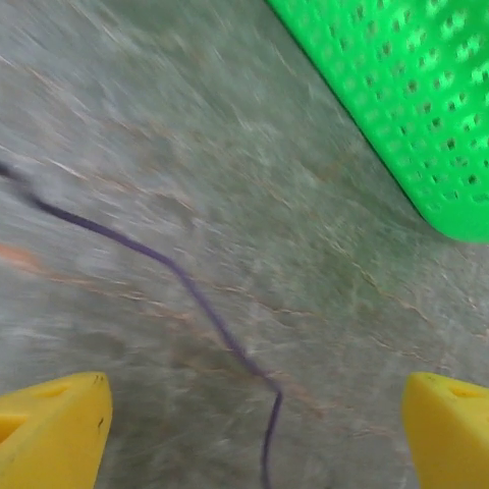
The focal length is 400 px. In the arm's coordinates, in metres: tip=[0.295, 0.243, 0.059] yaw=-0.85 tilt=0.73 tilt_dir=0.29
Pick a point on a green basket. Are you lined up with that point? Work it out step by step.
Green basket: at (458, 91)
Going straight down, the gripper lands at: (210, 369)
Gap right in the picture ≈ 0.053 m
Gap up in the picture ≈ 0.079 m
Picture right, in the arm's axes = (cos(yaw), sin(yaw)) = (cos(-0.85), sin(-0.85)) = (0.660, -0.751)
Picture up, in the arm's axes = (-sin(yaw), cos(yaw)) = (0.751, 0.660)
Move = gap right · picture right + gap up · picture up = 0.053 · (0.660, -0.751) + 0.079 · (0.751, 0.660) = (0.094, 0.012) m
New position = tip + move = (0.295, 0.243) + (0.094, 0.012) = (0.389, 0.255) m
Distance to move = √(0.094² + 0.012²) = 0.095 m
Lined up (within 0.02 m)? 0.095 ≥ 0.02, so no
